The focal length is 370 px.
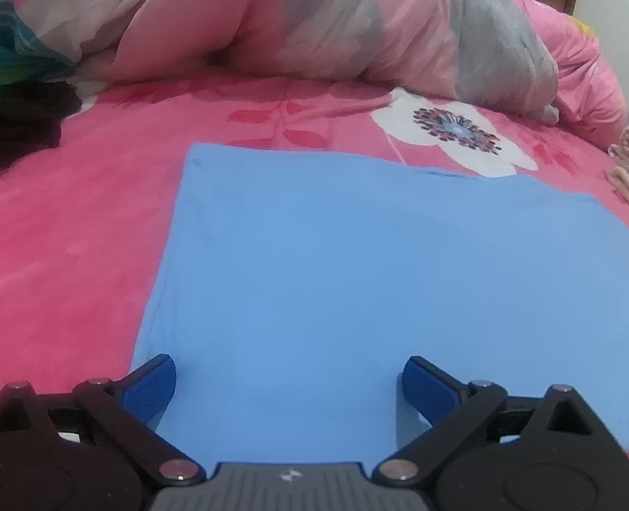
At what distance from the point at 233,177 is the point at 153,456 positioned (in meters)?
0.222

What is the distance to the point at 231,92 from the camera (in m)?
0.418

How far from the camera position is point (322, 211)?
9.53 inches

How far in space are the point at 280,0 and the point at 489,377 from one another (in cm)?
40.7

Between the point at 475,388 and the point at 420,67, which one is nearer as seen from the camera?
the point at 475,388

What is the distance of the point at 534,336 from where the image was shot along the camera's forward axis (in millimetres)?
189

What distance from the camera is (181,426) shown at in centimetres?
12.3

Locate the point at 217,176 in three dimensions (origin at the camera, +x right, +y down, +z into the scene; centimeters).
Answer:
(-6.8, -5.7, 25.6)

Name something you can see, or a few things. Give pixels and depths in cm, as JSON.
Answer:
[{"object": "folded cloth", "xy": [386, 282], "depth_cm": 20.1}, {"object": "heaped quilt", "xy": [286, 8], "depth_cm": 35.8}, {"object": "bed", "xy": [12, 257], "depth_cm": 16.4}]

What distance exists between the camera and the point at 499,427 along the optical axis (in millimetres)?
82

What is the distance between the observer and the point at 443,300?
199mm

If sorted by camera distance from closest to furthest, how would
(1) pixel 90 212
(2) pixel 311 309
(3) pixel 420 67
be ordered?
(2) pixel 311 309
(1) pixel 90 212
(3) pixel 420 67

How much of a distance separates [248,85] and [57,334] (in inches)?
15.44

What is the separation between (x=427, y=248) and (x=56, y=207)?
247 millimetres

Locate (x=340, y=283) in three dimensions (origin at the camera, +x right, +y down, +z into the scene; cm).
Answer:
(1.3, 1.5, 19.5)

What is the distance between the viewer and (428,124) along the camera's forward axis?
0.461 metres

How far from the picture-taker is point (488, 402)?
0.271 feet

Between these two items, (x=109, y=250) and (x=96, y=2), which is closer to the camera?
(x=109, y=250)
